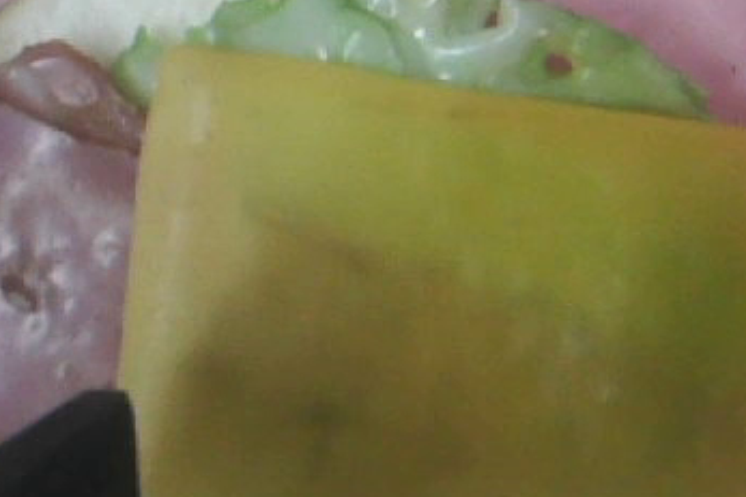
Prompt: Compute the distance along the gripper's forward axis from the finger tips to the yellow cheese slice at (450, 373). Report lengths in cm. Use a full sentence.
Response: The remaining forward travel before the fingers are even with the yellow cheese slice at (450, 373) is 1.9 centimeters.

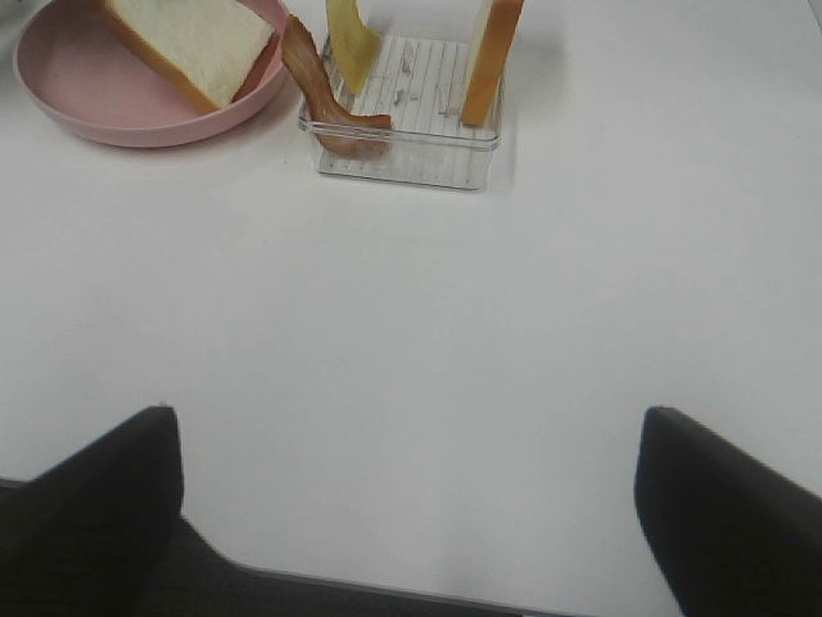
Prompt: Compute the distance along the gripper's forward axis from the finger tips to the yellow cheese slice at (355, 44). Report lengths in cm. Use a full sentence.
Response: The remaining forward travel before the fingers are even with the yellow cheese slice at (355, 44) is 42.8 centimeters.

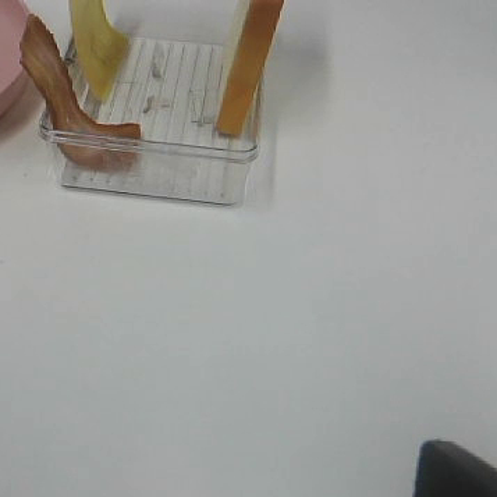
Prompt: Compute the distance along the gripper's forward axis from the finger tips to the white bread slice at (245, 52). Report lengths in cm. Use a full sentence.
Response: The remaining forward travel before the fingers are even with the white bread slice at (245, 52) is 35.3 centimeters.

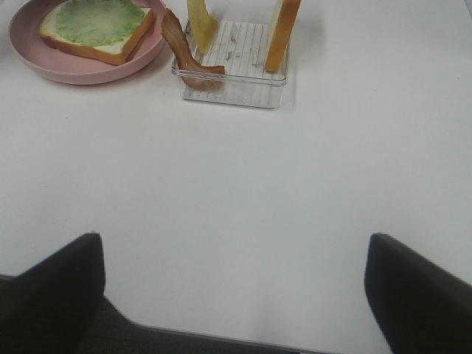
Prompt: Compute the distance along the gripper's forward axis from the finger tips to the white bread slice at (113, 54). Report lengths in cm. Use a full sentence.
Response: The remaining forward travel before the fingers are even with the white bread slice at (113, 54) is 37.6 centimeters.

